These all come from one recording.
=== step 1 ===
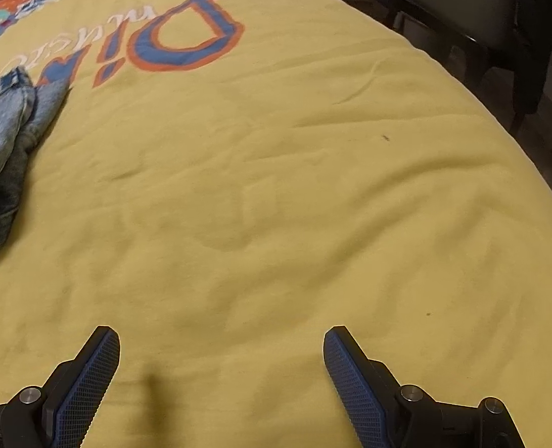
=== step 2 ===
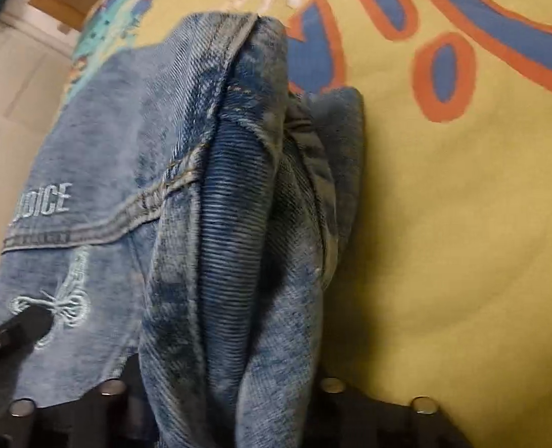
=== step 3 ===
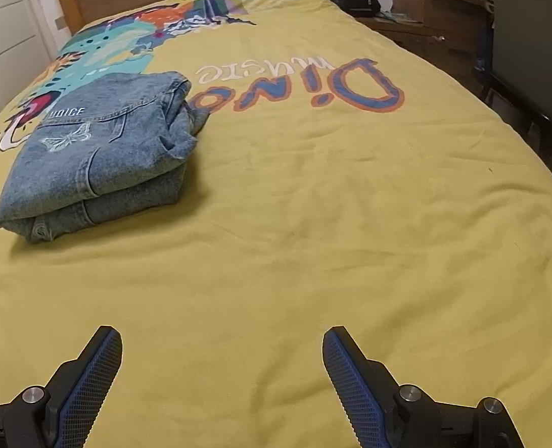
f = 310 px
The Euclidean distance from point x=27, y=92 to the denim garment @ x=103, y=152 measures 104 cm.
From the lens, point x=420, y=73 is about 54 cm away.
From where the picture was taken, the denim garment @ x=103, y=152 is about 26 cm away.
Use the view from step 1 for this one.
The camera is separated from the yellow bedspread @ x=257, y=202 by 17 cm.
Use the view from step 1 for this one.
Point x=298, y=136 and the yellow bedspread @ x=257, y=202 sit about 6 cm from each other.
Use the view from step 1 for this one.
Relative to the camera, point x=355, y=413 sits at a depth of 8 cm.
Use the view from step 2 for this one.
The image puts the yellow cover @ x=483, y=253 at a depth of 9 cm.
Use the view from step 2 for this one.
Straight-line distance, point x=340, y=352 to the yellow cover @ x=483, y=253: 6 cm.
